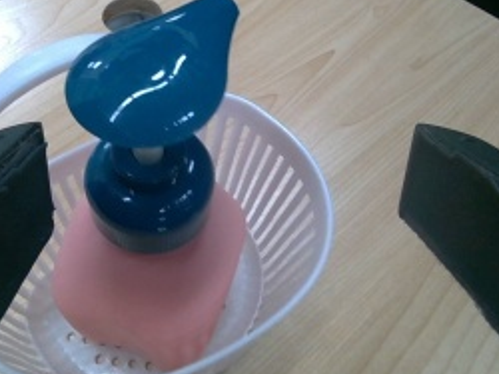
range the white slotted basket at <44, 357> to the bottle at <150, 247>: 121 millimetres
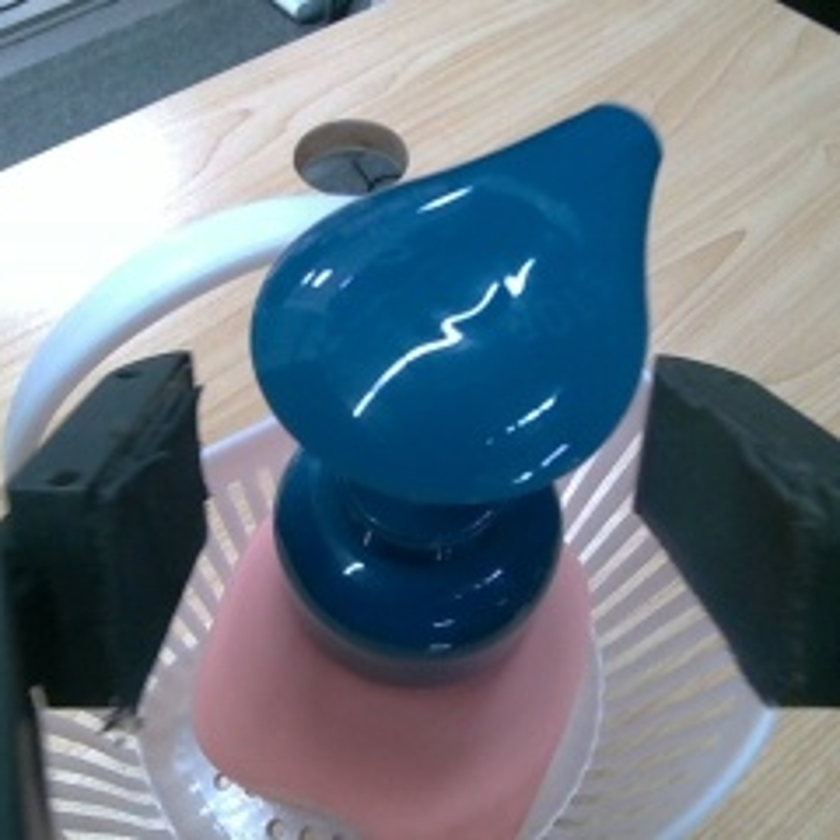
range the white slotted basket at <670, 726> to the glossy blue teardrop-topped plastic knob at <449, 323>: 131 millimetres
